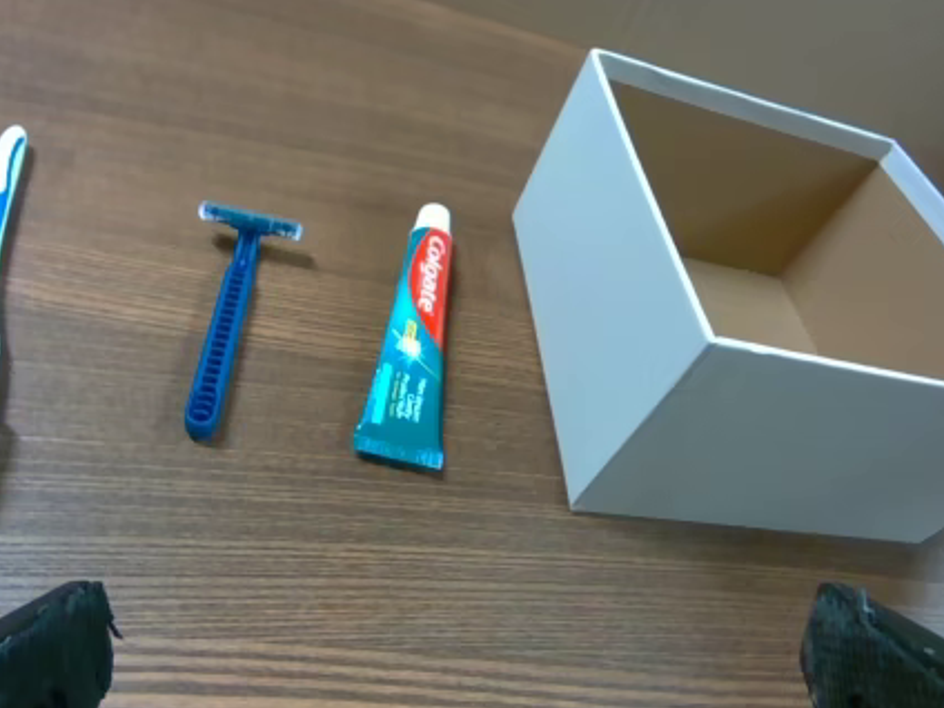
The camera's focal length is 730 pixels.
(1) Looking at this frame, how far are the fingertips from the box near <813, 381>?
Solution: approximately 17.9cm
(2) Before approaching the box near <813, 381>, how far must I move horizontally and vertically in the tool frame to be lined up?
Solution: right: 11.3cm; down: 3.5cm
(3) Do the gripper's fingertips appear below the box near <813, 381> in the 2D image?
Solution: yes
